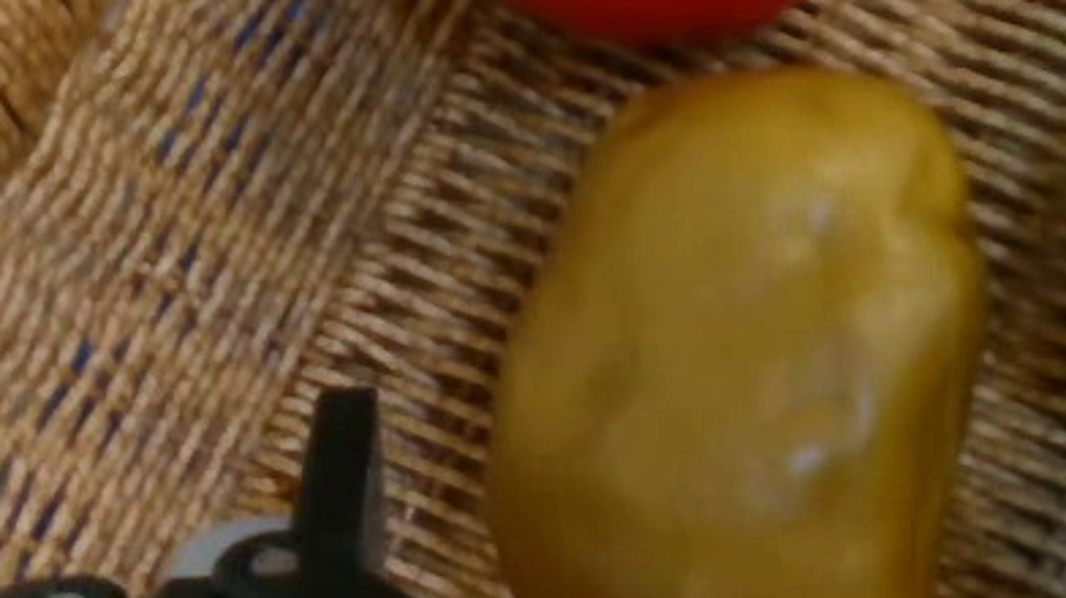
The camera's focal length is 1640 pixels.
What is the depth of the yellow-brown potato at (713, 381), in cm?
19.8
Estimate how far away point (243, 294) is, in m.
0.26
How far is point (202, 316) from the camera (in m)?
0.25
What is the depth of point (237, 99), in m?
0.26
